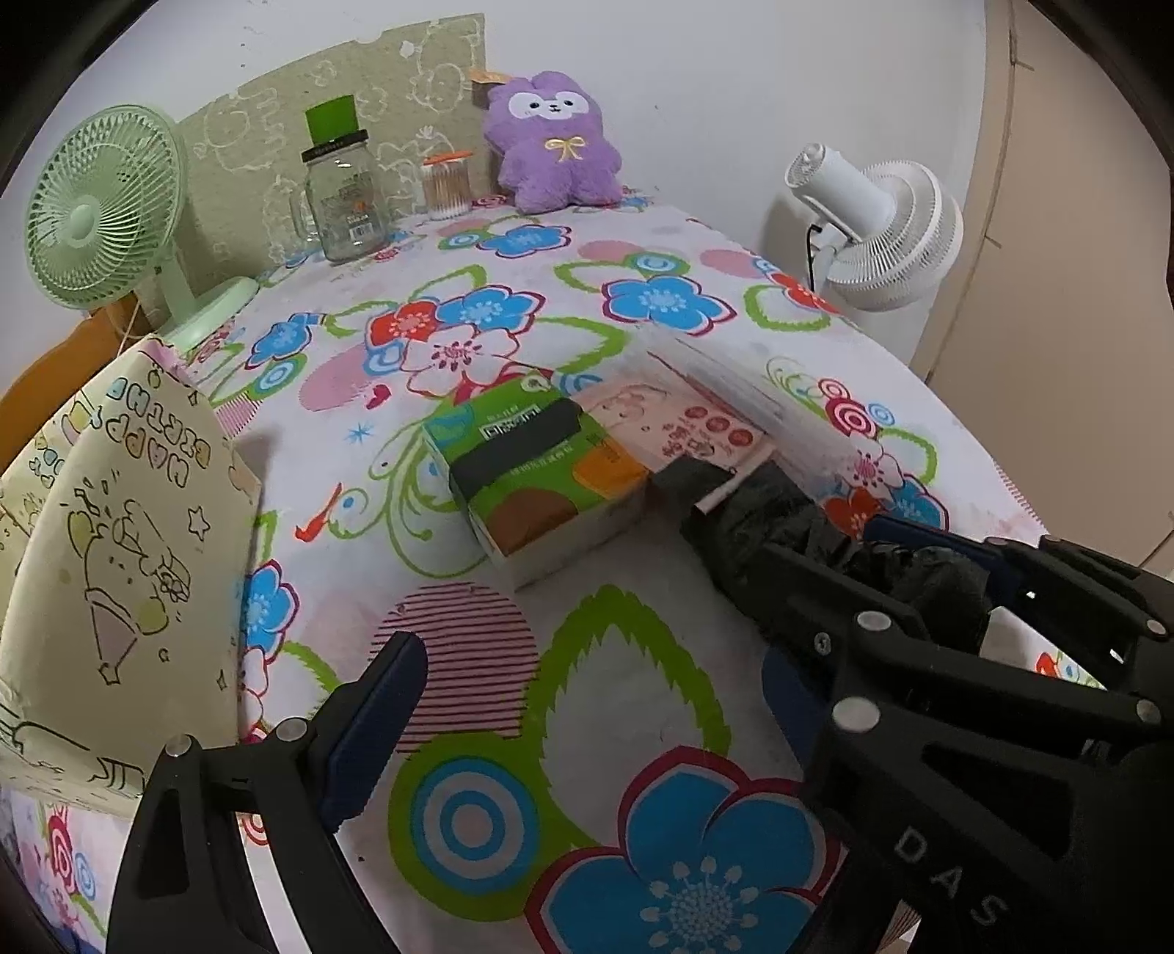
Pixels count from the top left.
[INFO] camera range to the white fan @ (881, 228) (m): 0.46
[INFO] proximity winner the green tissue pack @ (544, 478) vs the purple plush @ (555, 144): green tissue pack
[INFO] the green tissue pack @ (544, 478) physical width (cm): 5
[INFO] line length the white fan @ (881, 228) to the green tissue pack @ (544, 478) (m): 0.68
